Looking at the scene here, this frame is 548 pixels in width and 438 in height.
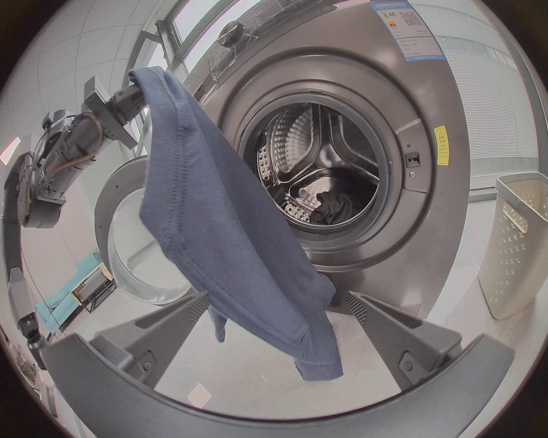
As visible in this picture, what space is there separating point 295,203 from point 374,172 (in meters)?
0.33

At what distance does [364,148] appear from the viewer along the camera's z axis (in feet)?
1.34

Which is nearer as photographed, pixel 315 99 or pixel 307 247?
pixel 315 99

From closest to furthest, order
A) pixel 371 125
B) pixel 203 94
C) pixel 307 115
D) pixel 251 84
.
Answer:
pixel 371 125 → pixel 251 84 → pixel 203 94 → pixel 307 115

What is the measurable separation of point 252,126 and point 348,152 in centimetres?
33.7

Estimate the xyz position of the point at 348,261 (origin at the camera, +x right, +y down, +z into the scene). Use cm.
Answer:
(16.6, 9.5, 30.7)

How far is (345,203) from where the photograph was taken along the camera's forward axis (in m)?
0.38

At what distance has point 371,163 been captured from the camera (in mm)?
420

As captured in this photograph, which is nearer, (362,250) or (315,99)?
(315,99)

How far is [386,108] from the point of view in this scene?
144mm

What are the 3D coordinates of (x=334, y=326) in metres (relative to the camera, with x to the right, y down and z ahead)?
(0.199, 0.356, 0.406)

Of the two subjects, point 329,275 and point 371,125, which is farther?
point 329,275

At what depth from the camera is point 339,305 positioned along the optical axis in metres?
0.40

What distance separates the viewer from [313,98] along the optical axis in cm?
18.6

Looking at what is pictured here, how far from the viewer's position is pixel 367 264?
281mm

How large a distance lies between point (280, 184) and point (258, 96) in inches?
16.84

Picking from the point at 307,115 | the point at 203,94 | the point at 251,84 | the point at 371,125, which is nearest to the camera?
the point at 371,125

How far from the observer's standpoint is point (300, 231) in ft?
1.29

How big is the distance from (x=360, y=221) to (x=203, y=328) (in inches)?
30.91

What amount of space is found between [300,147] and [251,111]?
0.31 meters

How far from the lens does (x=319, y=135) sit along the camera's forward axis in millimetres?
447

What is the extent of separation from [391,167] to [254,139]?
264mm

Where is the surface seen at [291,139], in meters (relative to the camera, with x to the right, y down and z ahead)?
(0.062, -0.303, 0.523)
